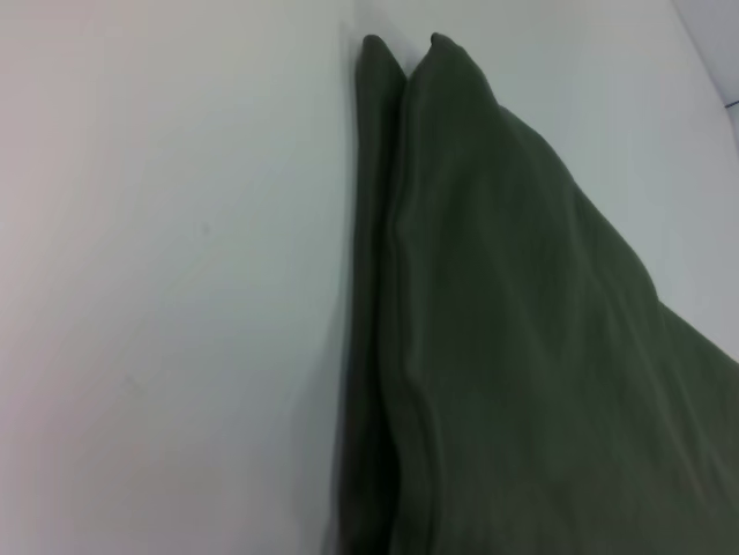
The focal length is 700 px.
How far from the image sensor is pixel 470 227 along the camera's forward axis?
0.249 metres

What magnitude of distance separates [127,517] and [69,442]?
0.064 ft

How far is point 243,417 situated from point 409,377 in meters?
0.051

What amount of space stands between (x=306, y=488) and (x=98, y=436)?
0.197 ft

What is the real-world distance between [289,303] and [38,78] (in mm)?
83

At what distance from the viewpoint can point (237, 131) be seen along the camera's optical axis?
201 mm

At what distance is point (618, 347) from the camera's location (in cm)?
30.9

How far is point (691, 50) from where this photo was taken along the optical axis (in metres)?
0.943

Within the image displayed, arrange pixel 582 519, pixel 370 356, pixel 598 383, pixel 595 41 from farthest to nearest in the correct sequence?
pixel 595 41
pixel 598 383
pixel 582 519
pixel 370 356

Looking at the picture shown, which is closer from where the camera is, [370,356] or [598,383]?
[370,356]

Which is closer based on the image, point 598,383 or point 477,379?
point 477,379

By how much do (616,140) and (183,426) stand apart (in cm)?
45.7

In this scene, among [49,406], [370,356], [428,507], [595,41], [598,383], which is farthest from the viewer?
[595,41]

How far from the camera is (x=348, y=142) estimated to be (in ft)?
0.798

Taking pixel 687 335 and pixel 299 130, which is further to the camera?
pixel 687 335

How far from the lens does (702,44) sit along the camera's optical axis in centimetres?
99.1

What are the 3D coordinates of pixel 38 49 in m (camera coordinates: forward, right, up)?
(0.158, -0.072, 0.052)

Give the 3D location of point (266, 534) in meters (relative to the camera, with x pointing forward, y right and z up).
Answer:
(0.169, -0.023, -0.060)

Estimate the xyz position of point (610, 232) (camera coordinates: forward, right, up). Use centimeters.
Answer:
(35.3, 12.4, 2.5)

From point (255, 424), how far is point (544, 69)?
0.345m

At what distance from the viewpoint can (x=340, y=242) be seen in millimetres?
224

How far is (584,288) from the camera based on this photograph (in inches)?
11.72

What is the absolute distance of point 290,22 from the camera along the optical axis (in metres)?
0.237
